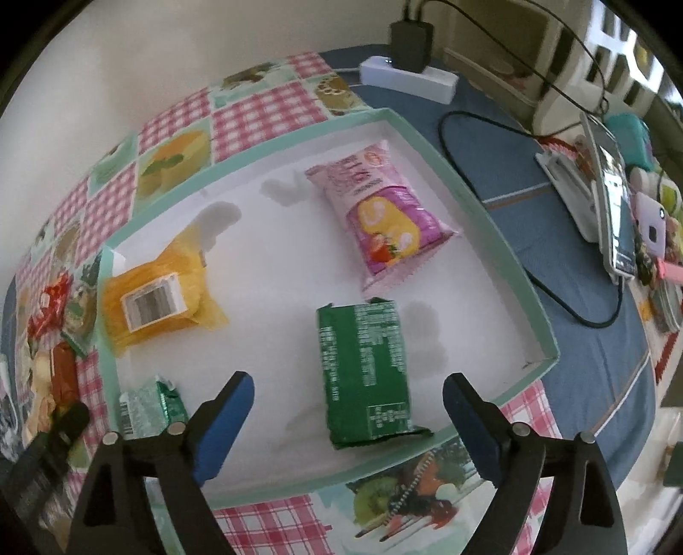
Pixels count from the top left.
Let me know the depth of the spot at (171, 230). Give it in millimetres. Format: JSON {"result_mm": 192}
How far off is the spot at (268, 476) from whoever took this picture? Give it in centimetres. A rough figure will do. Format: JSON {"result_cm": 13}
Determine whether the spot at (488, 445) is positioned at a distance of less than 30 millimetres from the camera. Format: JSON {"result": false}
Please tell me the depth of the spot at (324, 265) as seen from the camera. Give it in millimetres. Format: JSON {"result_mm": 171}
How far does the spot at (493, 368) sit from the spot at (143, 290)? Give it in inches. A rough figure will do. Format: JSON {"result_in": 9}
